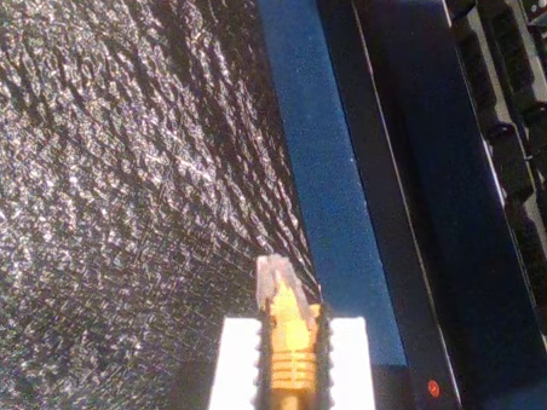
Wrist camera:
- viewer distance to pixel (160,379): 39.8cm
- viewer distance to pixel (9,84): 39.9cm
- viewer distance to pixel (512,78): 38.6cm
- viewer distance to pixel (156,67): 43.6cm
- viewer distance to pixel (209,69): 45.2cm
